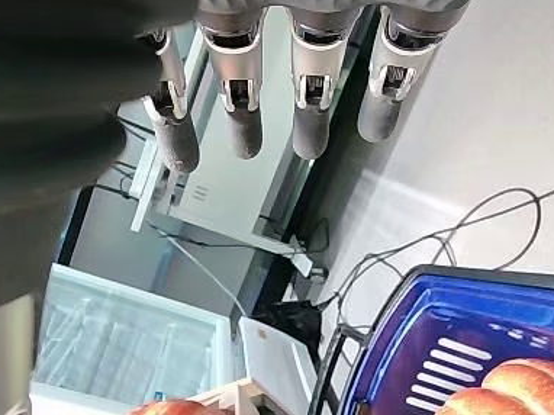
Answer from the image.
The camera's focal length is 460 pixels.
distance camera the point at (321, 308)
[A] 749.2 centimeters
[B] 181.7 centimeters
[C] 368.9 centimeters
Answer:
[B] 181.7 centimeters
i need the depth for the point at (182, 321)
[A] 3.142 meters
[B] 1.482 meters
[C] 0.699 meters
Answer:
[B] 1.482 meters
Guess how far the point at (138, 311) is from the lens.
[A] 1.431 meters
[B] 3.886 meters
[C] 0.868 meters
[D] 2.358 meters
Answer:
[A] 1.431 meters
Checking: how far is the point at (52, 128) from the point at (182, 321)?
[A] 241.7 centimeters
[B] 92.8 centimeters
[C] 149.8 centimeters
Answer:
[C] 149.8 centimeters
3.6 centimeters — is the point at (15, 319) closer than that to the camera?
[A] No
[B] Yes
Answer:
[A] No
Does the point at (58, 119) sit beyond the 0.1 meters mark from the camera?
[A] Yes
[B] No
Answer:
[B] No
